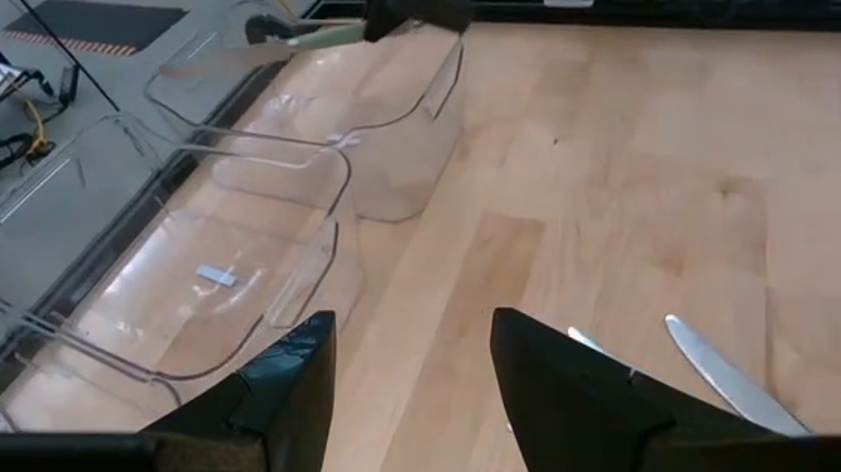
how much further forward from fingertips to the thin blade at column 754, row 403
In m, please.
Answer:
Around 0.122 m forward.
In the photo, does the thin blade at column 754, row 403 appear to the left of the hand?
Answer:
nope
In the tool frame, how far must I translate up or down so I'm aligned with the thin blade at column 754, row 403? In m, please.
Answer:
Shift 0.113 m down.
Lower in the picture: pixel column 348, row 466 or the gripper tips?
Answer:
In the picture, pixel column 348, row 466 appears lower than the gripper tips.
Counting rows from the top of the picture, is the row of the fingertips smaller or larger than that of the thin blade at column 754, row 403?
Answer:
The row number is smaller for the fingertips.
